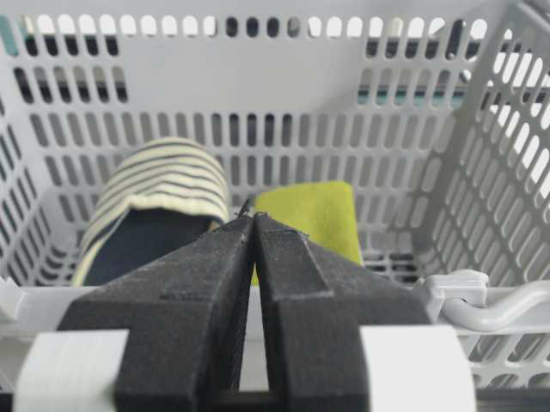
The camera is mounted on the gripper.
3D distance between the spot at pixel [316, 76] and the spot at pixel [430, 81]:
10.0cm
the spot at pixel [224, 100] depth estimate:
48.4cm
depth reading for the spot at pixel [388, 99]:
48.7cm
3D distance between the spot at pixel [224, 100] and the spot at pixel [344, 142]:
11.8cm
